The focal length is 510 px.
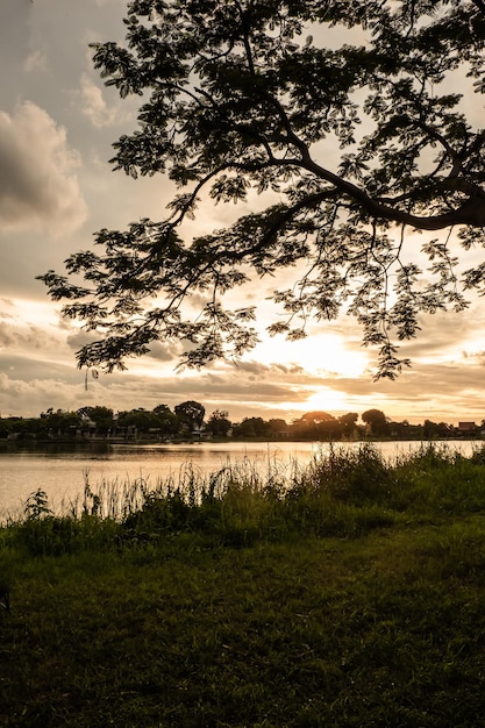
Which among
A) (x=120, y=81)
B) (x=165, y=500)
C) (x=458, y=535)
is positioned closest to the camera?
(x=120, y=81)

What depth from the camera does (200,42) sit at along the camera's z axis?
6316 millimetres

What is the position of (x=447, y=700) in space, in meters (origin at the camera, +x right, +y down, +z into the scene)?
(1.42, 2.33, 3.52)

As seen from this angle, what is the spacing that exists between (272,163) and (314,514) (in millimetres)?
5627

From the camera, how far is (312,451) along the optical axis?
13.0 metres

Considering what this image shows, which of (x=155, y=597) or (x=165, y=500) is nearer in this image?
(x=155, y=597)

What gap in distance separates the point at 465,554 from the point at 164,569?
12.4 ft

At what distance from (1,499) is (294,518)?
530 inches

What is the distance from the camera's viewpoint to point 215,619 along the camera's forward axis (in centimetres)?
482

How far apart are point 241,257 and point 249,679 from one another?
5063 mm

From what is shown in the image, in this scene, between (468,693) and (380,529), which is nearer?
(468,693)

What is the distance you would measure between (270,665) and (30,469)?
30.8 meters

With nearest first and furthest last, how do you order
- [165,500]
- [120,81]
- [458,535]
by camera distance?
[120,81] → [458,535] → [165,500]

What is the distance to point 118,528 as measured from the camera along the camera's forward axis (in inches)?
324

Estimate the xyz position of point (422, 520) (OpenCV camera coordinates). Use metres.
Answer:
(3.03, 2.63, 8.53)

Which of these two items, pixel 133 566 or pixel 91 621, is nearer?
pixel 91 621

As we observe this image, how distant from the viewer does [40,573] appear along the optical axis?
6422 mm

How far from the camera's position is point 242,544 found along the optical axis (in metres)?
7.47

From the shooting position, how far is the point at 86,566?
6629 millimetres

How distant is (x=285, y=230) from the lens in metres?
7.69

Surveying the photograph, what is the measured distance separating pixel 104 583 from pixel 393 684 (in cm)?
351

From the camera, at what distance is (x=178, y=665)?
4.04 metres

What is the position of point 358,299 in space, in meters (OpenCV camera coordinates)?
(2.02, -1.12, 8.84)
